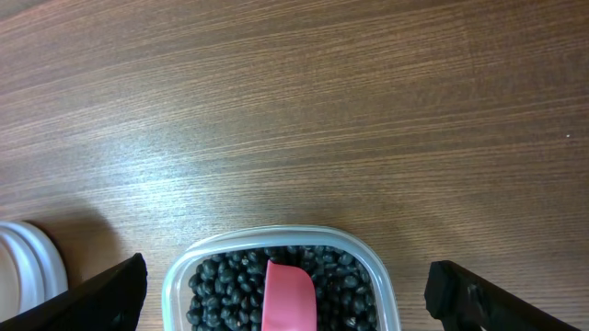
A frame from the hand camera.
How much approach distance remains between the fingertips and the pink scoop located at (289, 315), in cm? Still 5.8 centimetres.
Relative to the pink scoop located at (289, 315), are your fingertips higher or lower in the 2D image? The fingertips are higher in the 2D image.
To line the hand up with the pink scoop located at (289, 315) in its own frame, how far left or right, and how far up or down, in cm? Move the gripper 0.2 centimetres to the left and 9.2 centimetres down.
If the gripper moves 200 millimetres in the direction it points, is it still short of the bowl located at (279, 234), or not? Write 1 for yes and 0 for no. 0
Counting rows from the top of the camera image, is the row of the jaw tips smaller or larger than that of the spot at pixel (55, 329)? The row number is smaller for the jaw tips.
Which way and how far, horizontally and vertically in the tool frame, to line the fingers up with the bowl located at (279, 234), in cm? In gripper coordinates, pointing the fingers straight at the bowl located at (279, 234) calls for a shift of 0.8 centimetres to the left and 5.2 centimetres down.
